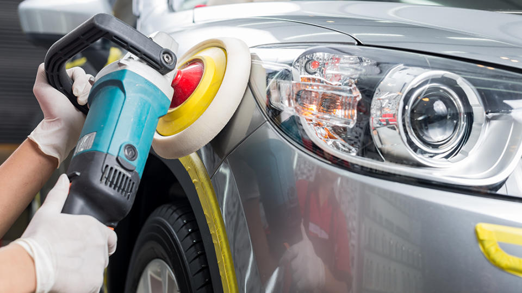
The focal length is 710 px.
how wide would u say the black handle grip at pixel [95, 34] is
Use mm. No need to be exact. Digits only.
115
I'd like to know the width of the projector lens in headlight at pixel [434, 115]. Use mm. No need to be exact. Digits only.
70
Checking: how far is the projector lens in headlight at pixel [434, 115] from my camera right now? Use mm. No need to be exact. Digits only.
769
